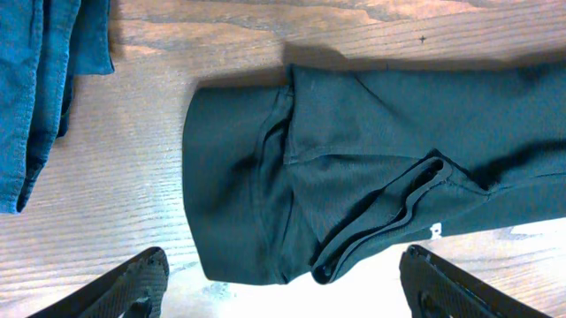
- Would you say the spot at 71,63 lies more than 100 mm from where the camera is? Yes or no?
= Yes.
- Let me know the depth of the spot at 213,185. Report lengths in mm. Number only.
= 242
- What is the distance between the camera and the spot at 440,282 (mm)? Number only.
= 72
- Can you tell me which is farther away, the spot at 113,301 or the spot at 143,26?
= spot at 143,26
